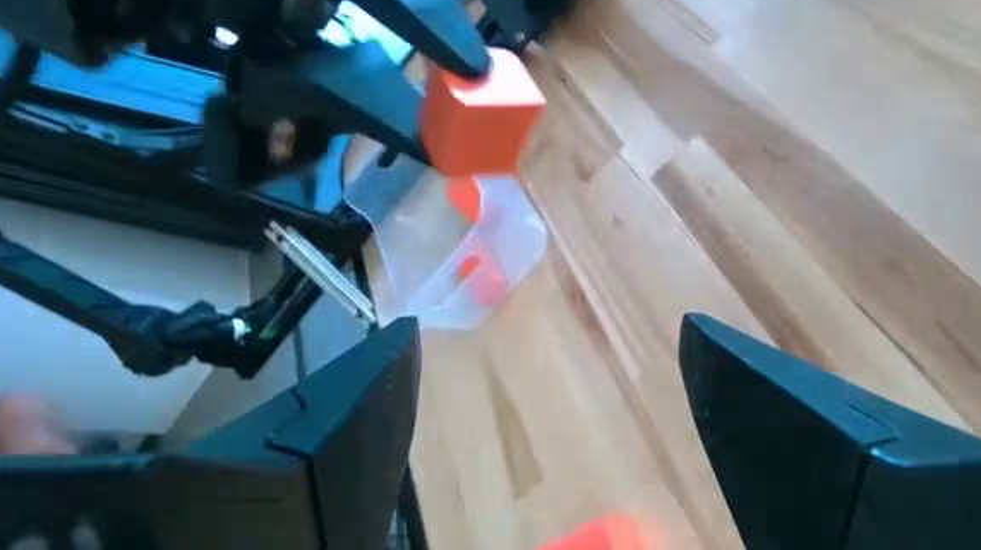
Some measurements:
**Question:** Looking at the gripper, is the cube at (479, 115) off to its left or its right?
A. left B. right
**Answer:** A.

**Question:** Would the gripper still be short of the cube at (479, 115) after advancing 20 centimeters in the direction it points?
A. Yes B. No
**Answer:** B.

